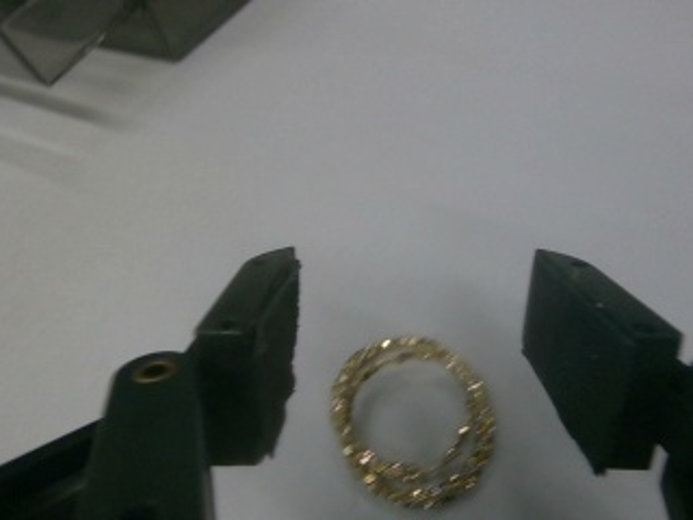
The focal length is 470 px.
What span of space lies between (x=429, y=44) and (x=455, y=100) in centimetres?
5.3

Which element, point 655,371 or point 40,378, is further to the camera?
point 40,378

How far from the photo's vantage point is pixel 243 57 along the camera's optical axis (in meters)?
0.281

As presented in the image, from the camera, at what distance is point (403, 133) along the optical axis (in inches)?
8.69

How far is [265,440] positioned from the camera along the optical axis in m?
0.078

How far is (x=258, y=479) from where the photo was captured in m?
0.140

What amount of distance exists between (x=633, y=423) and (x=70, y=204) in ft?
0.785

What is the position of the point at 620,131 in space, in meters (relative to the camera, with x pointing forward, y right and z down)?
(0.201, 0.121, -0.057)

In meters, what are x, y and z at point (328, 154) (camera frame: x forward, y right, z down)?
(0.220, -0.008, -0.049)

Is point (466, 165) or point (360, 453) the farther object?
point (466, 165)

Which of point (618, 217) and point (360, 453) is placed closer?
point (360, 453)

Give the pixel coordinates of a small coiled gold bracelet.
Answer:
(412, 421)

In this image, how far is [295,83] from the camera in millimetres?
257

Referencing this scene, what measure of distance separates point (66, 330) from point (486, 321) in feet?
0.514

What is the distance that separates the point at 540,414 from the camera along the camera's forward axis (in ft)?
0.453

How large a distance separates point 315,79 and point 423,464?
0.203 m

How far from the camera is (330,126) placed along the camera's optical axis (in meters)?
0.231

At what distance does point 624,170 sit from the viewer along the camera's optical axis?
7.40 inches
